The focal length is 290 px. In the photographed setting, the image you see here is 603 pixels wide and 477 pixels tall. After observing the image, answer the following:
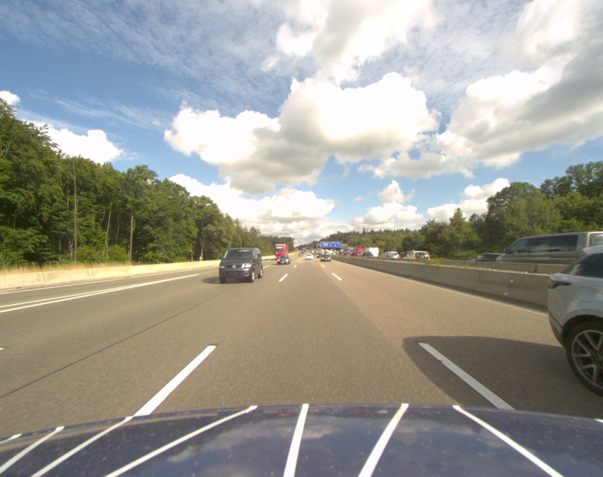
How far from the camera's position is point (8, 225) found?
157 ft

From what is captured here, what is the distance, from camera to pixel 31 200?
141ft

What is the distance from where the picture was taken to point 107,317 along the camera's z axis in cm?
833

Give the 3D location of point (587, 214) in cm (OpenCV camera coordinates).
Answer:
(4983, -406, 5078)

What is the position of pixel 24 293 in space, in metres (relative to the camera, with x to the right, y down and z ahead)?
(-13.57, 2.74, 14.49)

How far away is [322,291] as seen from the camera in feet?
42.0

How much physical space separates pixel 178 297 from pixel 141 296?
192 centimetres

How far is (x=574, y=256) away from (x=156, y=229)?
84.7 metres

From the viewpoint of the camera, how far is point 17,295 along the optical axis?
546 inches

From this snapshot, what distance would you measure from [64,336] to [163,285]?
1119 cm

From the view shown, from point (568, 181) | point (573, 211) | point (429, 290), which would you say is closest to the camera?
point (429, 290)

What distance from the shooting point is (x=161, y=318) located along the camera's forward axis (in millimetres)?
8045

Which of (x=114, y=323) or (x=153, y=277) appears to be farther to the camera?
(x=153, y=277)

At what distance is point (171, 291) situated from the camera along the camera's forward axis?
45.4ft

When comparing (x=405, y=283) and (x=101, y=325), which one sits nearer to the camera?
(x=101, y=325)

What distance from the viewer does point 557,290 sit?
130 inches

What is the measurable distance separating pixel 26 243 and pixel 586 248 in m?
65.3

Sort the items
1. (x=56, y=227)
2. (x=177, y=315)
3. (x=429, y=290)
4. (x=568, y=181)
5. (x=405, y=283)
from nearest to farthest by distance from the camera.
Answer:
1. (x=177, y=315)
2. (x=429, y=290)
3. (x=405, y=283)
4. (x=56, y=227)
5. (x=568, y=181)

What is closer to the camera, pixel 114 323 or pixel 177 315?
pixel 114 323

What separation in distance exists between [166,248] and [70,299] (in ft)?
235

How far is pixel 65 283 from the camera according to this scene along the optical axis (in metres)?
18.2

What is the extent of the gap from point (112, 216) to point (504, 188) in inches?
3903

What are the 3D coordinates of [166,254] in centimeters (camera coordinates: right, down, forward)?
(-3501, 443, 7670)
